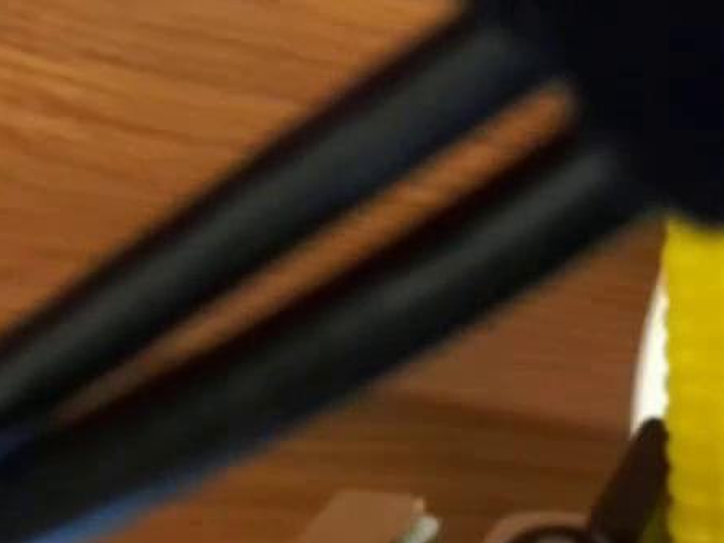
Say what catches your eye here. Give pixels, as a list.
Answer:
- cable [177,383]

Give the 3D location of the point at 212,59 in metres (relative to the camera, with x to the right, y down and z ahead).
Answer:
(-0.031, -0.046, 0.274)

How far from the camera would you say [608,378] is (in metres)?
0.290

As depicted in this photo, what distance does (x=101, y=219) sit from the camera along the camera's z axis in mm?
284

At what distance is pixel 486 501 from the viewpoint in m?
0.299

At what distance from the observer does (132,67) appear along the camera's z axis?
27.4 cm

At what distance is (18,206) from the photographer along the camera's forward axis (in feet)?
0.929

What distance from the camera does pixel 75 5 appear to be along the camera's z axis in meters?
0.270

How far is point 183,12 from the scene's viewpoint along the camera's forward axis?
0.271 m

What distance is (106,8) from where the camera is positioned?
0.271 metres

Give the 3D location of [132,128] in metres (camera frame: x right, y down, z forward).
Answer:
(-0.049, -0.031, 0.278)

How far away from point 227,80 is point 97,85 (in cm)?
2.7
